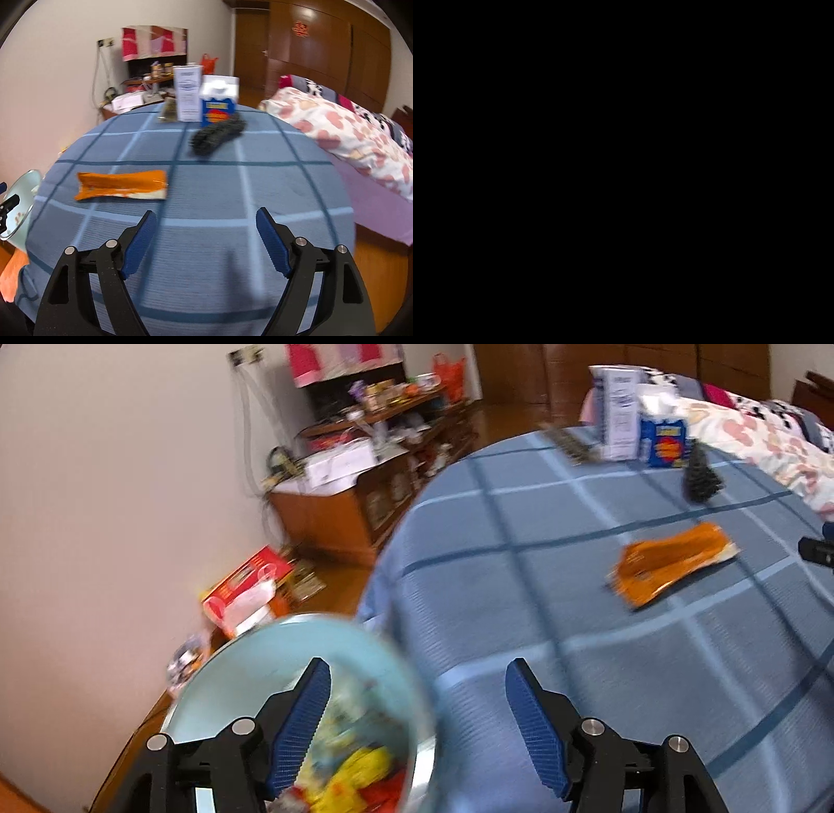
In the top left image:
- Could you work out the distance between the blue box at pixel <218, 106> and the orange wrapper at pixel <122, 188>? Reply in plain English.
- 9.5 inches or so.
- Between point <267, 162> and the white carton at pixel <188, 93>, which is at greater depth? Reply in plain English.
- I think the white carton at pixel <188, 93>.
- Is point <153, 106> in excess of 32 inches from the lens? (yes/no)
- No
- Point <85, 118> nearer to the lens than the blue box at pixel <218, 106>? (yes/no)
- No
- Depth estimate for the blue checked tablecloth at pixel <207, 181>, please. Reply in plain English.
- Estimated at 8.8 inches.
